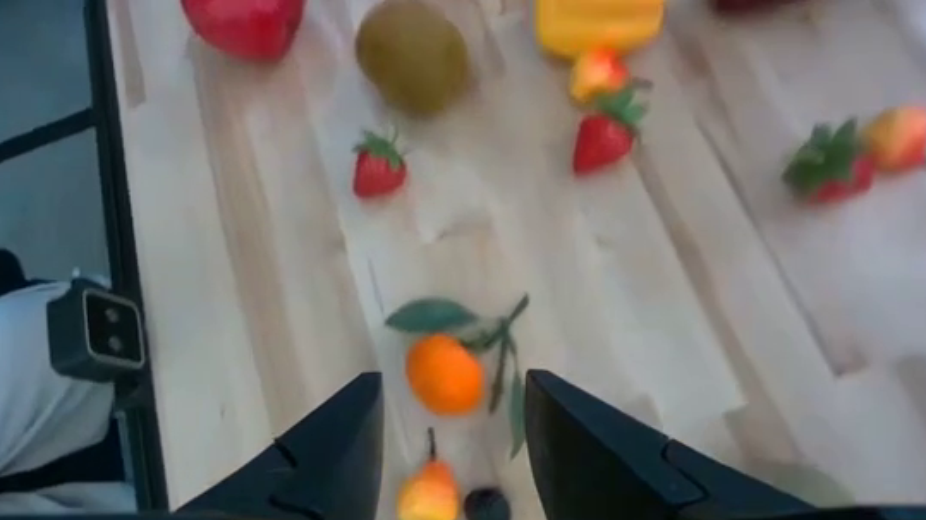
Question: Advancing 20 centimetres: do the gripper fingertips stop short of the dark berry? (yes/no)
Answer: No.

Question: Tell me if the dark berry is on the left or right side of the fingertips as seen in the image.
Answer: right

Question: what vertical direction in the picture gets the gripper away from the dark berry, down or up?
Answer: up

Question: Suppose the gripper extends 5 centimetres forward. Do the fingertips end up beyond the point level with the small pear-like fruit seen at (432,500)? (yes/no)
Answer: No.

